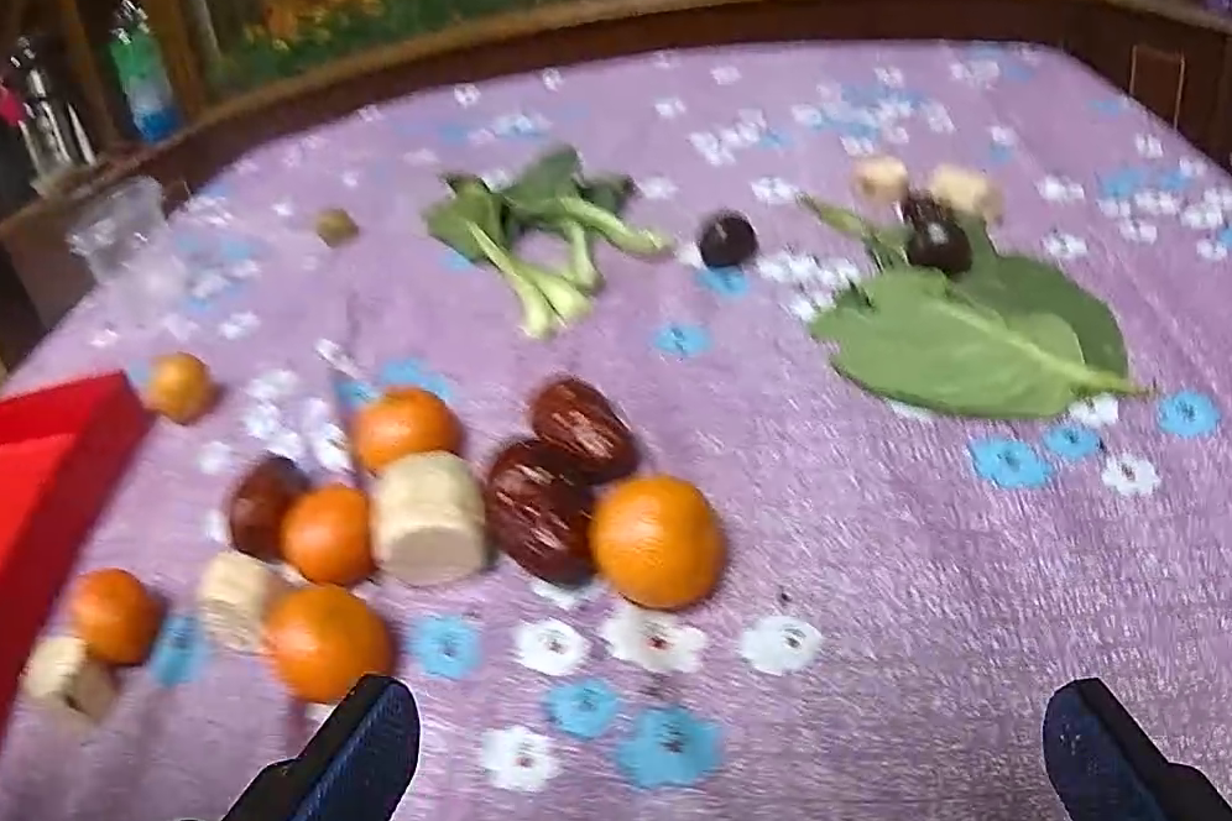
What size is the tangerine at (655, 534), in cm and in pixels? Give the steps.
Actual size ≈ 3.6 cm
Edges: (641, 476), (674, 609)
Size in the image = √((674 − 641)² + (609 − 476)²) = 137 px
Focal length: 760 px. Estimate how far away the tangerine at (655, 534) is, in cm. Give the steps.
Distance from the camera = focal length × actual size ÷ size in the image = 760 × 3.6 ÷ 137 = 20.0 cm
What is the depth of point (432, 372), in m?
0.31
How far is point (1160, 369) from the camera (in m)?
0.27
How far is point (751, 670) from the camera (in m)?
0.19
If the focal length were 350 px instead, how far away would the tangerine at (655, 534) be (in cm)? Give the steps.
Distance from the camera = focal length × actual size ÷ size in the image = 350 × 3.6 ÷ 137 = 9.2 cm
